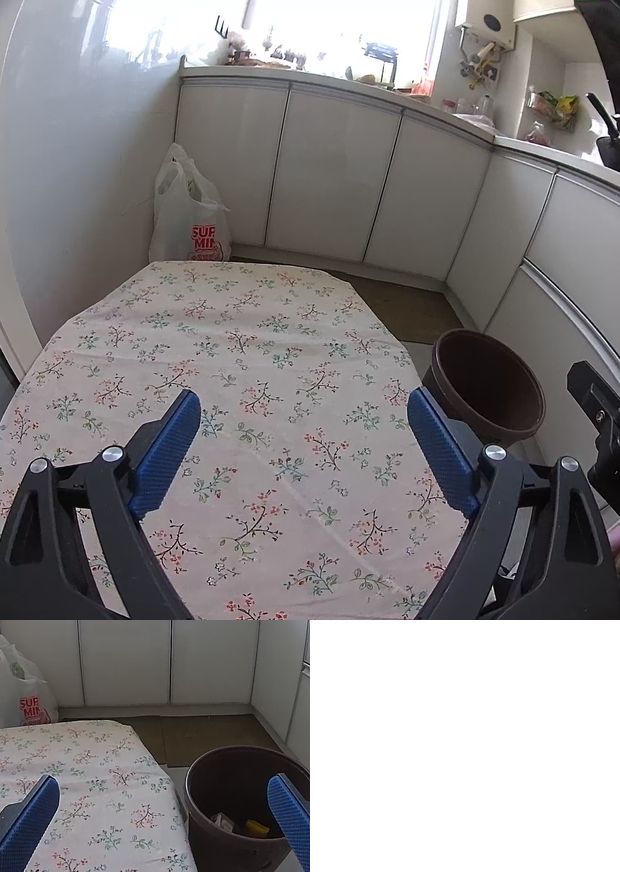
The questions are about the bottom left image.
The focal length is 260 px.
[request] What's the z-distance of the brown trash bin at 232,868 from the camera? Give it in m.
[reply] 0.402 m.
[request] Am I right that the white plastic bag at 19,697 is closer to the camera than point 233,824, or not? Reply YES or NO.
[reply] NO.
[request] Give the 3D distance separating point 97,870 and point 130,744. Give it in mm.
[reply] 338 mm.
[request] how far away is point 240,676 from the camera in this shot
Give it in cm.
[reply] 114.7 cm.
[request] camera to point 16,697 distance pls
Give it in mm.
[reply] 929 mm.
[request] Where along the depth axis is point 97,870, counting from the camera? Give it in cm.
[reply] 33.2 cm.
